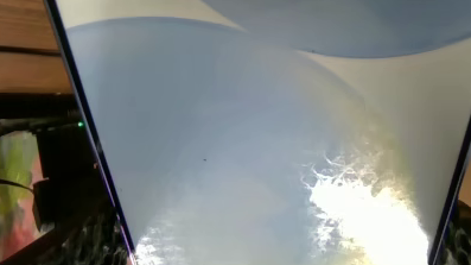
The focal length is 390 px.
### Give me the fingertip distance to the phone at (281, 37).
My estimate: 5.0 cm.

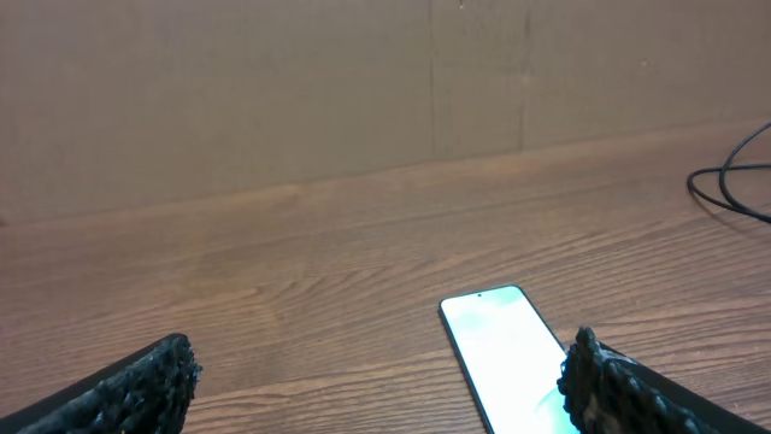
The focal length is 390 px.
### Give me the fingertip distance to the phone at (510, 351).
My estimate: 23.0 cm.

